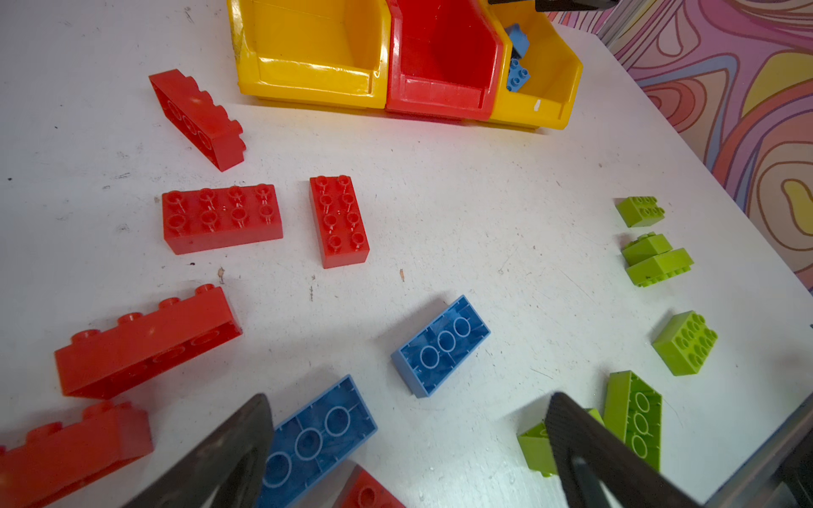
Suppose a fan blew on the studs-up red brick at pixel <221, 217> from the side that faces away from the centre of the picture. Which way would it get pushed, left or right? Right.
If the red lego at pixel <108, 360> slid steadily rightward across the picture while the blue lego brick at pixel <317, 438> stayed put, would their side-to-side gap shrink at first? Yes.
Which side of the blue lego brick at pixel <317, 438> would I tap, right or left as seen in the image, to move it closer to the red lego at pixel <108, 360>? Right.
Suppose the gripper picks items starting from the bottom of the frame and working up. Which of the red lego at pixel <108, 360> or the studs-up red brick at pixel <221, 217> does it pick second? The studs-up red brick.
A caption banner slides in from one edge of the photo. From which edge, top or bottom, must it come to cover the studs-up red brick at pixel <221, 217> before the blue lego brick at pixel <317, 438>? Top.
